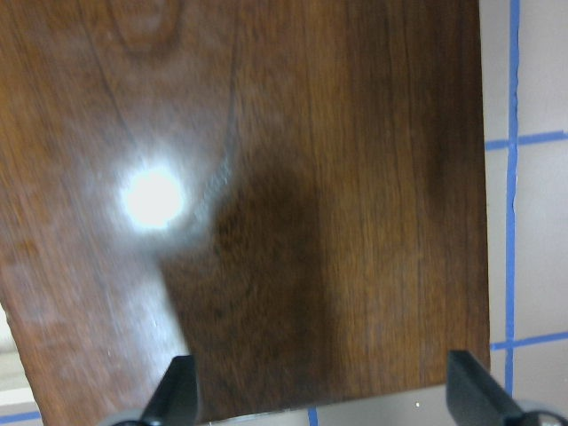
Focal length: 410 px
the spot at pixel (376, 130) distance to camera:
20.0 cm
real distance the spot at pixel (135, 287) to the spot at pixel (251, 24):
14.0 cm
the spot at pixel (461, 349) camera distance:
23.3 cm
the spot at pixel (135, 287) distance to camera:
21.1 cm
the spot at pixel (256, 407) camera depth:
23.3 cm
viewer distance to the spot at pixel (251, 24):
18.5 cm
